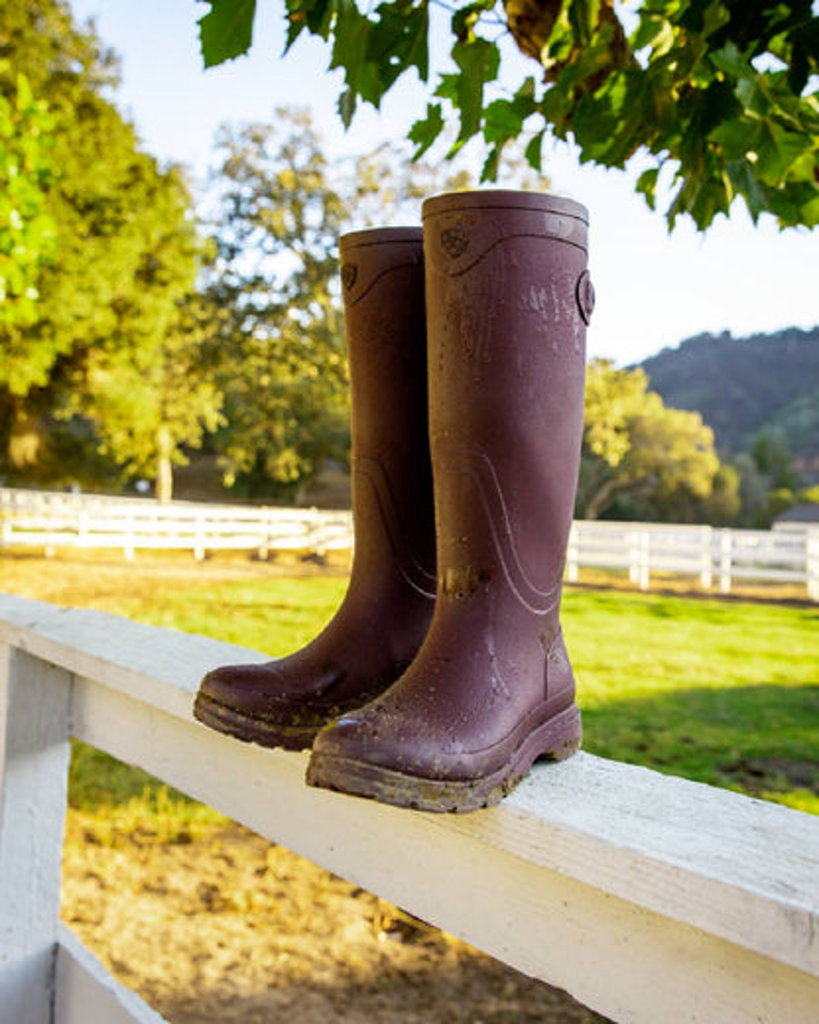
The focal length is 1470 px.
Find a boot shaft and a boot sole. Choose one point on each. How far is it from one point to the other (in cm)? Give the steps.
Boot shaft: at (506, 384), depth ≈ 104.7 cm
Boot sole: at (447, 790), depth ≈ 94.1 cm
Gap in the image plane ≈ 27.2 cm
Depth gap = 104.7 − 94.1 = 10.6 cm
Straight-line distance = √(gap in the image plane² + depth gap²) = √(27.2² + 10.6²) = 29.2 cm
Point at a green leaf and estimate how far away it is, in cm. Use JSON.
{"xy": [473, 81], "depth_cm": 140.9}
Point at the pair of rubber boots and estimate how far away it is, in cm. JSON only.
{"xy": [443, 516], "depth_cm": 106.0}
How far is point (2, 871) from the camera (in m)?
1.420
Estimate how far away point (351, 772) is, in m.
0.957
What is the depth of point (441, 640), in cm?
103.6
